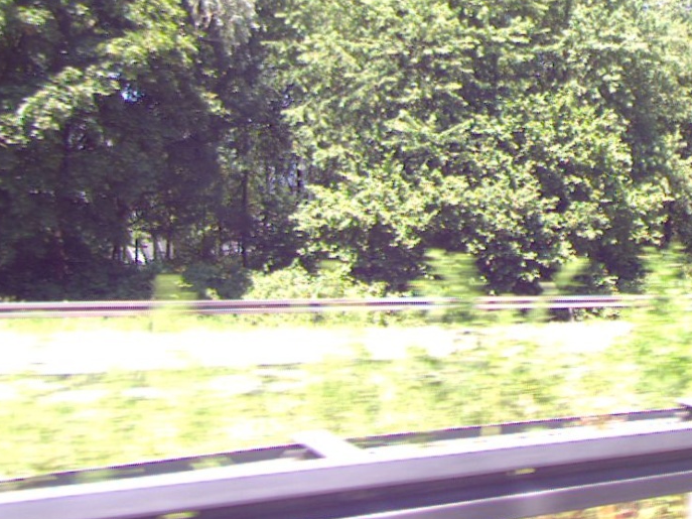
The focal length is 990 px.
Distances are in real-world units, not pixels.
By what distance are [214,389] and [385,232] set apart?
92.4 ft

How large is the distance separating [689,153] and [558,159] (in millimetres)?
6819

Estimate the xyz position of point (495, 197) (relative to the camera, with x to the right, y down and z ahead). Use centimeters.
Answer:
(487, -194, 3179)

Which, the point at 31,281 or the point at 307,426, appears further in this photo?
the point at 31,281

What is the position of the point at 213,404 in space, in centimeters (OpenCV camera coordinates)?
(-51, 54, 389)

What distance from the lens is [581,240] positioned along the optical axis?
1323 inches

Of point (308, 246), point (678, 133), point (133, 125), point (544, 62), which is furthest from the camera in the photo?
point (678, 133)

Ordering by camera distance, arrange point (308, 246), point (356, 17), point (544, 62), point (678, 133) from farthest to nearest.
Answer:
1. point (678, 133)
2. point (544, 62)
3. point (356, 17)
4. point (308, 246)

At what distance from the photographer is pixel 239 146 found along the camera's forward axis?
1424 inches

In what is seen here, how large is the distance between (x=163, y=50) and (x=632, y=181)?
18.3m

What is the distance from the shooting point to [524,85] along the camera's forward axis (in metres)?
36.9

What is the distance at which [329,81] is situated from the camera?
35487 mm

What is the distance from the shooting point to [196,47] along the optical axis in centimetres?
3265

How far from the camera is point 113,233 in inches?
1201

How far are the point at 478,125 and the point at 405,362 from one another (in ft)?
95.4

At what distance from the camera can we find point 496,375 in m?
4.68

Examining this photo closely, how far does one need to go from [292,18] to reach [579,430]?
3155 cm

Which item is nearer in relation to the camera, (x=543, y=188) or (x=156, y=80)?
(x=156, y=80)

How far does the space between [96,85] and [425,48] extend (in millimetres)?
12097

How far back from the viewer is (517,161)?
32552 mm

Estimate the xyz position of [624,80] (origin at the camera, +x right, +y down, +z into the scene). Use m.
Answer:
(11.12, -6.90, 38.74)

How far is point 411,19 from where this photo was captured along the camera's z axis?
33293mm

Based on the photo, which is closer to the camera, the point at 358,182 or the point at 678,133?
the point at 358,182
